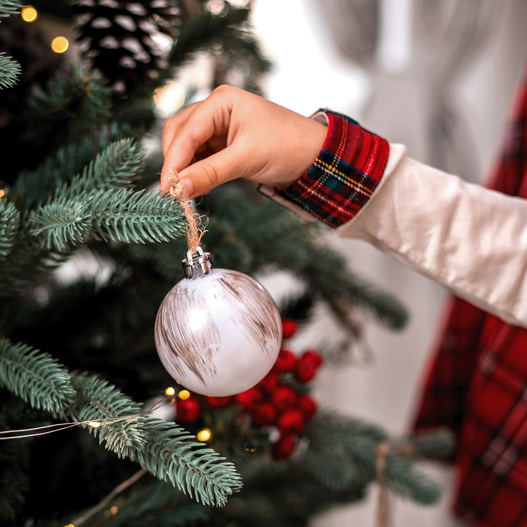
(1) Check whether the width of the red berry cluster at (269, 398) is under 6.2 cm.
Solution: No
(2) Can the hand, opened 10 cm, get around the christmas bauble at (217, 329)?
Solution: Yes
(3) how far away is the christmas bauble at (217, 329) from the camera in this shot
Tell me briefly.
Solution: Its depth is about 25.1 cm.
(4) Measure the jute twine hanger at (188, 211) to the christmas bauble at (217, 329), straight line. Tell me briefly.
Solution: Just about 5.3 cm.
